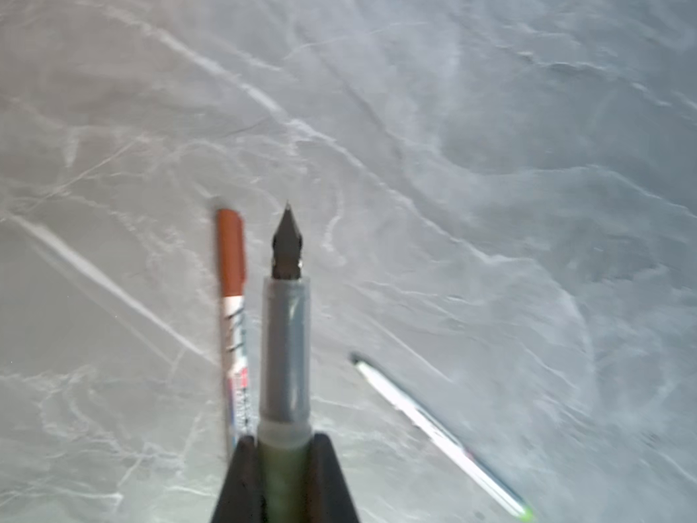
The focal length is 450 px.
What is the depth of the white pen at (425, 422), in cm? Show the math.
Actual span ~ 14.2 cm
Edge pixels: (352, 354), (530, 519)
Span in pixels = sqrt((530 - 352)**2 + (519 - 354)**2) = 243 px
Distance = focal length * actual span / span in pixels = 450 * 14.2 / 243 = 26.3 cm
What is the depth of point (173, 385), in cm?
21.4
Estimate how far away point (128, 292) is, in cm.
21.6
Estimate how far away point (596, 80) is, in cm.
35.6
